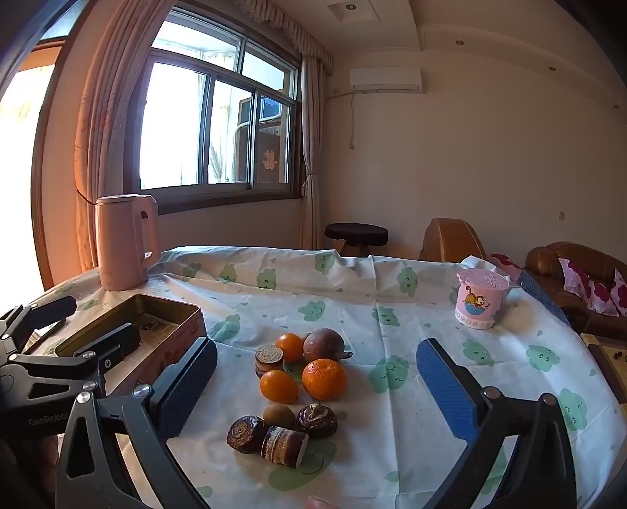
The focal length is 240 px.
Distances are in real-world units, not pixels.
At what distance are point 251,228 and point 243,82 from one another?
126.4cm

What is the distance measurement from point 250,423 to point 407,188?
2.528m

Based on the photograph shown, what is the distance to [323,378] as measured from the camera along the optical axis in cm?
21.9

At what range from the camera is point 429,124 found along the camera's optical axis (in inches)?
77.06

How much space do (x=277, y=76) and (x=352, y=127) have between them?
1.023m

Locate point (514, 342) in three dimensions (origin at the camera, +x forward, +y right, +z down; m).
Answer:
(0.277, 0.321, 0.117)

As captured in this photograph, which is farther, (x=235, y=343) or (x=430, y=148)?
(x=430, y=148)

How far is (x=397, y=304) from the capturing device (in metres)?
0.437

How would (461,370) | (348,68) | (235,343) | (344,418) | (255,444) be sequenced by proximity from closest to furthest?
(461,370), (255,444), (344,418), (235,343), (348,68)

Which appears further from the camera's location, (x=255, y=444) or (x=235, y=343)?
(x=235, y=343)

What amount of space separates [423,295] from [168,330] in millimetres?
464

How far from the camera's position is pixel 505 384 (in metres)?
0.212

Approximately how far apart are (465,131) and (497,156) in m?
0.413

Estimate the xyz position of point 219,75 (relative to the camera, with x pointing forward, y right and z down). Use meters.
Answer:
(1.228, -0.714, -1.433)

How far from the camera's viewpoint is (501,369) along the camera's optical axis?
0.792 ft

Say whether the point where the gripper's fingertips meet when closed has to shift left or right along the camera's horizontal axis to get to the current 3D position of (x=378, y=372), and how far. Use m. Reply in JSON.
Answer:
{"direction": "right", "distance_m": 0.073}

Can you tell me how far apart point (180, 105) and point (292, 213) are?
4.974 ft

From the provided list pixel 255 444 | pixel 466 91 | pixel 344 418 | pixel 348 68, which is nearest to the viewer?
pixel 255 444

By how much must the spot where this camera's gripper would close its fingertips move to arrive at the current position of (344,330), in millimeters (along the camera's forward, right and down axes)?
(221, 41, 54)

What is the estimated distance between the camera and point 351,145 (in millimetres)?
2387

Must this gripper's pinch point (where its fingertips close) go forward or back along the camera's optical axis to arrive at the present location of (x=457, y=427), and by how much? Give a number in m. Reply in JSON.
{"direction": "back", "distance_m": 0.070}

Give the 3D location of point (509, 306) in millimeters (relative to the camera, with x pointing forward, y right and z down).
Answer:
(343, 365, 70)

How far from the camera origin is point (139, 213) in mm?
441

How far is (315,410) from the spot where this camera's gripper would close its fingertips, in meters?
0.107

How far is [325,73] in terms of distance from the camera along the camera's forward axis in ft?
7.014

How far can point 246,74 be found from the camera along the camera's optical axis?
1524 millimetres
